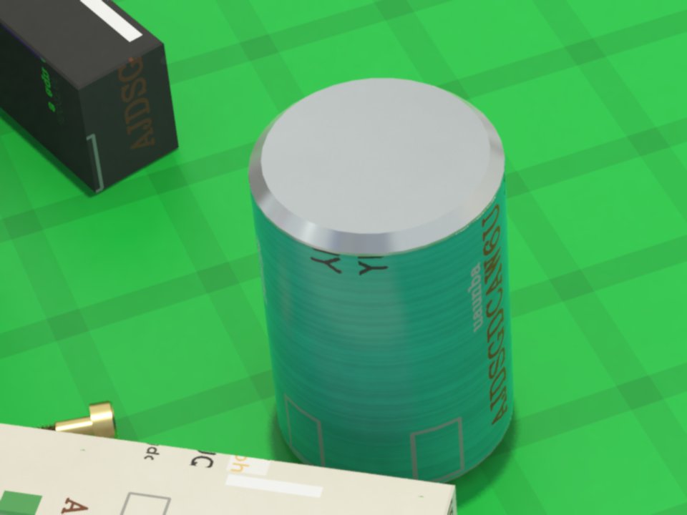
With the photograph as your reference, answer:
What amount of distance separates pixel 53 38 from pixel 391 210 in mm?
203

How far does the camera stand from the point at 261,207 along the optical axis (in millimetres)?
825

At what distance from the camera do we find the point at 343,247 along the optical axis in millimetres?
810

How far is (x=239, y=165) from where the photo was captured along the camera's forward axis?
39.20 inches

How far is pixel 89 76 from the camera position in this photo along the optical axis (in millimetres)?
959

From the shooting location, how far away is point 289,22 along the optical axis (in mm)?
1048

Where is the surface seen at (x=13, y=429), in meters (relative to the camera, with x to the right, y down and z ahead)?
(-0.098, 0.051, 0.857)

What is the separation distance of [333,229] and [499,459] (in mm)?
119

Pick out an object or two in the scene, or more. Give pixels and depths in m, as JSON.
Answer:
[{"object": "can", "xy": [386, 278], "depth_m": 0.816}]

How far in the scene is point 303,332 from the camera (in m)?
0.843

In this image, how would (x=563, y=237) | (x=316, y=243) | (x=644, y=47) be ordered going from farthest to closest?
(x=644, y=47) → (x=563, y=237) → (x=316, y=243)

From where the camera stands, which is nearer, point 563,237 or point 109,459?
point 109,459

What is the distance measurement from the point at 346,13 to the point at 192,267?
13.7 centimetres

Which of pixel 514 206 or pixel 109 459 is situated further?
pixel 514 206

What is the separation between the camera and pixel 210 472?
0.839 m

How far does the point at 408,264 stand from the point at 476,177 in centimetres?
3.3

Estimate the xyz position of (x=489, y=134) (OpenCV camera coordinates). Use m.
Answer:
(0.042, -0.035, 0.836)

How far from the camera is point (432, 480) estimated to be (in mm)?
879
